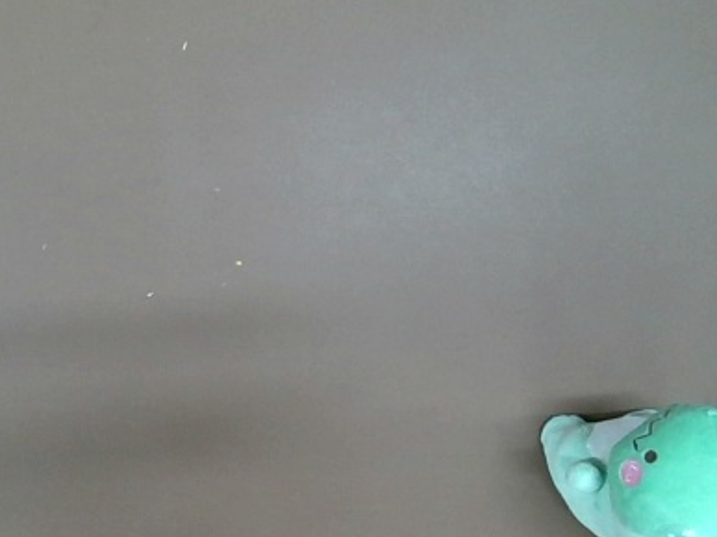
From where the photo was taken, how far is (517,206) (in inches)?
23.96

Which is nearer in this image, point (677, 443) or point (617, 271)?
point (677, 443)

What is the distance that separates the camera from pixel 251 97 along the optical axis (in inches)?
23.15

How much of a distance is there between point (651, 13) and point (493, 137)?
0.150 metres

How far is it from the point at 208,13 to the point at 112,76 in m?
0.093

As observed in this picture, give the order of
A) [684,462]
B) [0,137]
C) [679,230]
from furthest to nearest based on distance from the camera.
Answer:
1. [679,230]
2. [0,137]
3. [684,462]

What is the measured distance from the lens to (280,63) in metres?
0.588

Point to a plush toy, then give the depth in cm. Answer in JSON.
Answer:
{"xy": [686, 495], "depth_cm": 45.5}

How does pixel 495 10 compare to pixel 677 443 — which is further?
pixel 495 10

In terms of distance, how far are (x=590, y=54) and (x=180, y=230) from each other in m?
0.354

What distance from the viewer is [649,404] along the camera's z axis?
62.6cm

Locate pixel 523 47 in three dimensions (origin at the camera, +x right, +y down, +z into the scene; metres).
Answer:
(0.127, -0.173, 0.600)

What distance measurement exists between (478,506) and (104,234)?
1.301 ft

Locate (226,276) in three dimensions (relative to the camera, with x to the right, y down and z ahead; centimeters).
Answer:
(-11.1, 0.7, 59.6)

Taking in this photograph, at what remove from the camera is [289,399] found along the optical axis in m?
0.605

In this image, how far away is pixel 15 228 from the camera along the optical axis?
581 mm

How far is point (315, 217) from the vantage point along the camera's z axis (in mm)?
598

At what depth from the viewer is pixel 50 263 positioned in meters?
0.585
